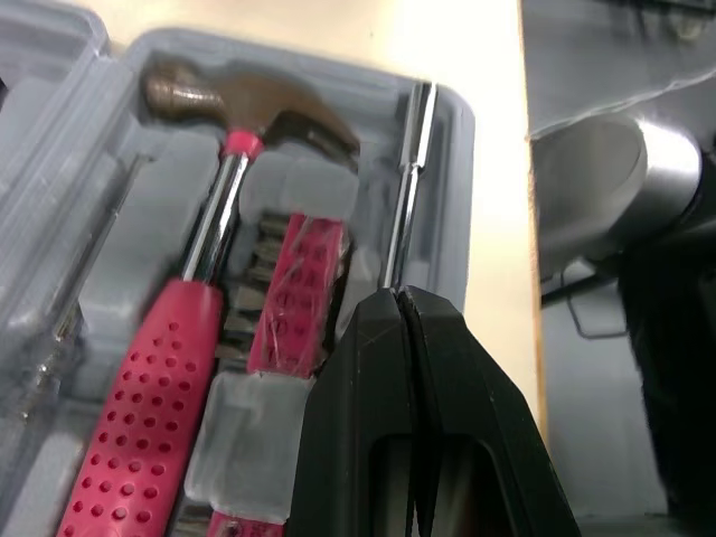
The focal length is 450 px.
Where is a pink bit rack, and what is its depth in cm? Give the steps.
Position in the image: (297, 291)
Endpoints: (266, 290), (329, 305)
Size in pixels = sqrt((329 - 266)^2 + (305 - 290)^2) = 65 px
Actual size: about 1.7 cm
Depth = focal length * actual size / size in pixels = 450 * 1.7 / 65 = 11.8 cm
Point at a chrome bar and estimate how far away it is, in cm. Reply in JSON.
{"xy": [408, 180], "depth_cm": 13.8}
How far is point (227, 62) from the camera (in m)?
0.148
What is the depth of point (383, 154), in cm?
14.5
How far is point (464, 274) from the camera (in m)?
0.123
